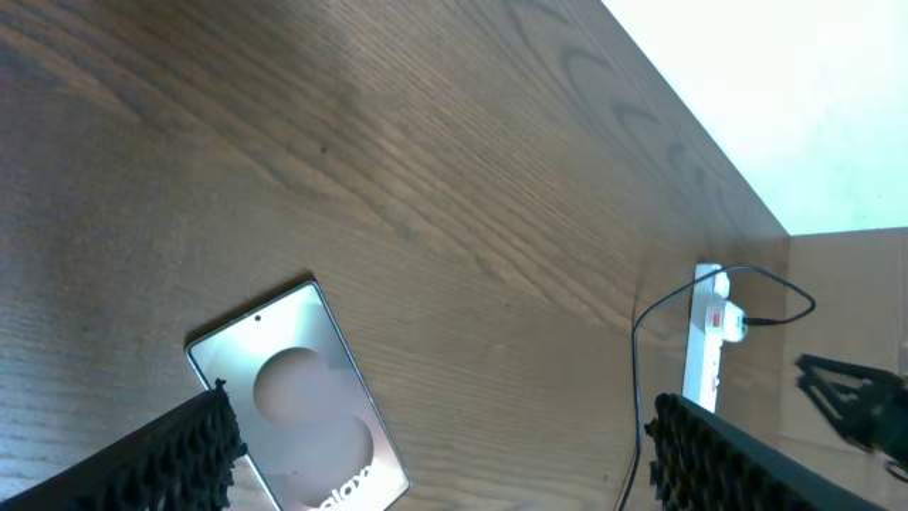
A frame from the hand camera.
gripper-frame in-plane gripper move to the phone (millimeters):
81 left / 169 down
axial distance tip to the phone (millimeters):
131
